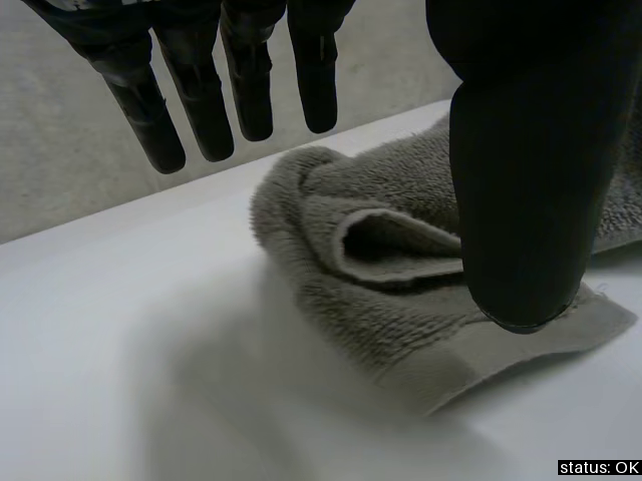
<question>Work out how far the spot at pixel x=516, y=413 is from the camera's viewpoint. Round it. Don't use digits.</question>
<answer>Twenty-four centimetres.</answer>
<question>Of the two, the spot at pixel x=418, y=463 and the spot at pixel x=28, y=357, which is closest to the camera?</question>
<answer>The spot at pixel x=418, y=463.</answer>
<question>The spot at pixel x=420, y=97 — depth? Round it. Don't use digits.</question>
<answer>Eighty-five centimetres.</answer>
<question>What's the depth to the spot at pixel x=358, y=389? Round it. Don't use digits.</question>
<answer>Twenty-six centimetres.</answer>
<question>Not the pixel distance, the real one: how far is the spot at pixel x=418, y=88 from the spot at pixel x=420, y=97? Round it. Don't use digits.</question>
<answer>Two centimetres.</answer>
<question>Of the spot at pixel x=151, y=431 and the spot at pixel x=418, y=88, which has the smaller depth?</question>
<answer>The spot at pixel x=151, y=431.</answer>
